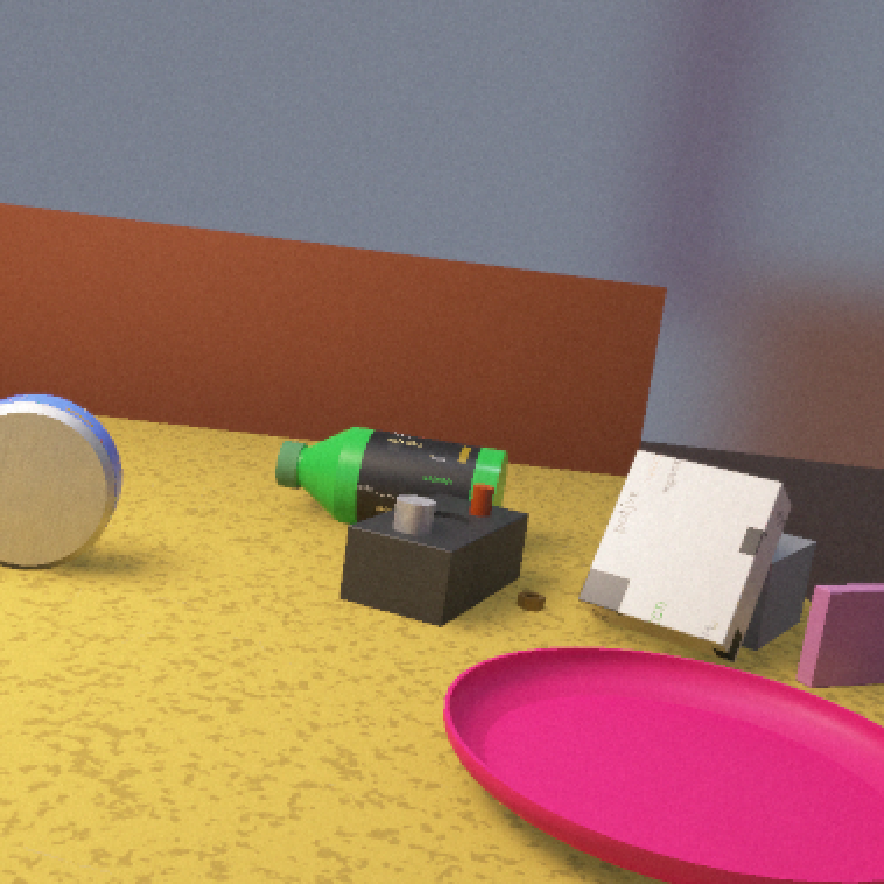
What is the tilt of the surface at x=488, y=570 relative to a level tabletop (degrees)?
90°.
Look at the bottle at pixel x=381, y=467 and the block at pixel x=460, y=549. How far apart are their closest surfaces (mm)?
12 millimeters.
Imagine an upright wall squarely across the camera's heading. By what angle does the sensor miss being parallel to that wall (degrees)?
10°.
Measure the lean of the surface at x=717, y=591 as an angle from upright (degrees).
31°.
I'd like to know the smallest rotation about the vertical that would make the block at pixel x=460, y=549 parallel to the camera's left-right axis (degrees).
67°.
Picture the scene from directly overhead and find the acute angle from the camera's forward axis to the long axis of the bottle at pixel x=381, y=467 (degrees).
81°.
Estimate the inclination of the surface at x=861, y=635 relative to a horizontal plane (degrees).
90°.
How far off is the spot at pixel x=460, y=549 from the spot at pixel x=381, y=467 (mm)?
147 millimeters.
